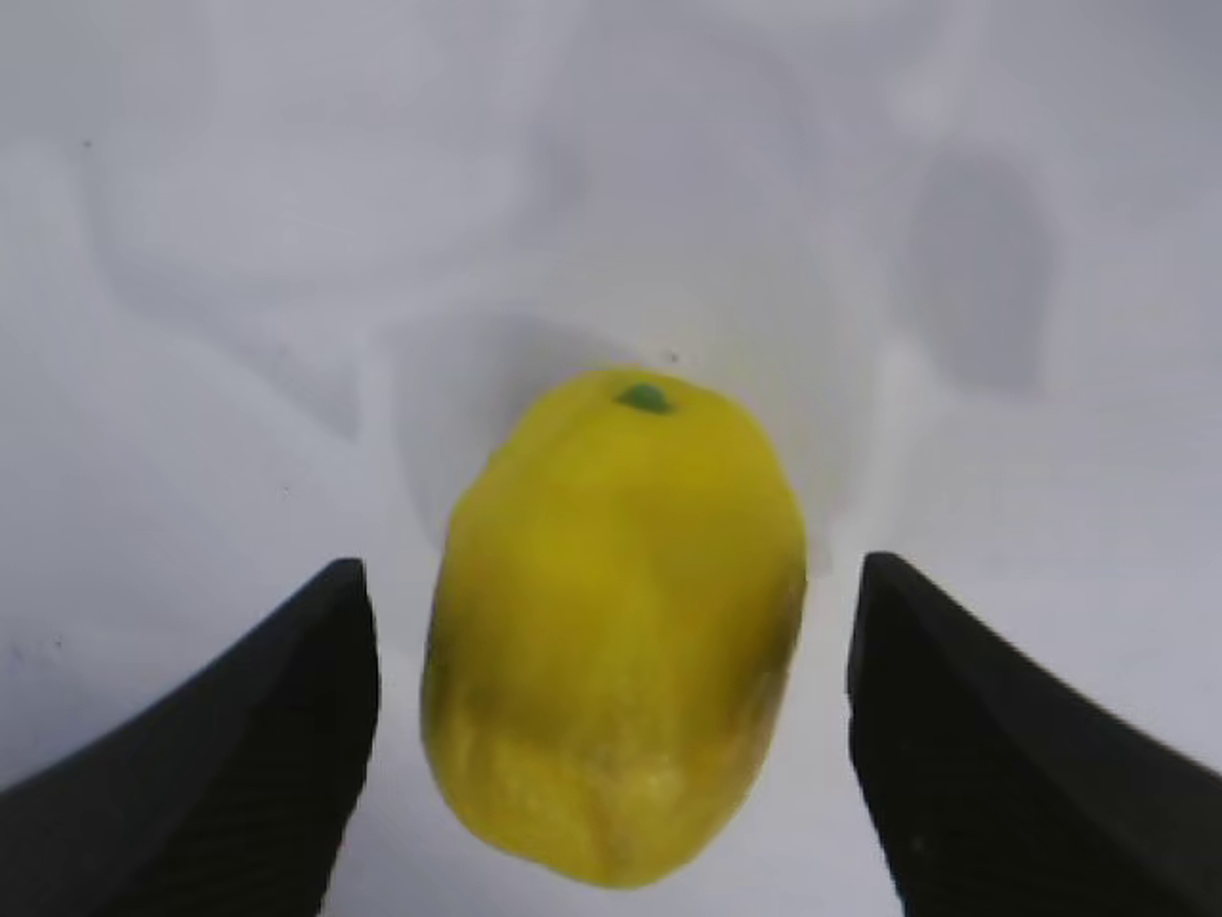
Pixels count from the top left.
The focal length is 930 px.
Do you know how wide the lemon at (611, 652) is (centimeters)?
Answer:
About 4.5 centimeters.
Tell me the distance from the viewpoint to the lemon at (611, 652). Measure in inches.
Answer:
About 4.1 inches.
